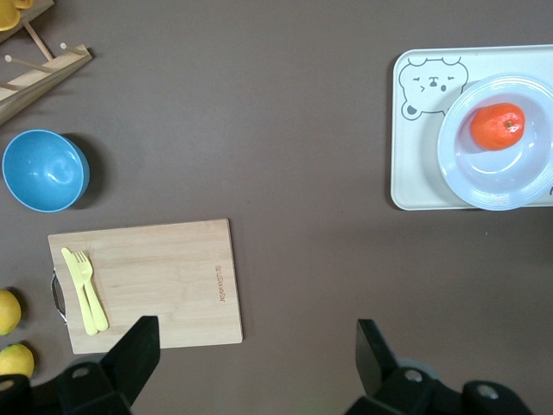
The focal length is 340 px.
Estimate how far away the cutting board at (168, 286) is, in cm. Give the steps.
True size ≈ 32.6 cm
Edge pixels: (63, 296), (235, 280)
Apparent size = √((235 - 63)² + (296 - 280)²) = 173 px
Depth = focal length · true size / apparent size = 340 · 32.6 / 173 = 64.1 cm
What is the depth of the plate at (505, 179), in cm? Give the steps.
True size ≈ 22.7 cm
Edge pixels: (495, 75), (495, 210)
Apparent size = 210 - 75 = 135 px
Depth = focal length · true size / apparent size = 340 · 22.7 / 135 = 57.2 cm
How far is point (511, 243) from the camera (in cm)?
60.3
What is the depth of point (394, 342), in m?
0.638
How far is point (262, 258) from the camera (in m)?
0.615
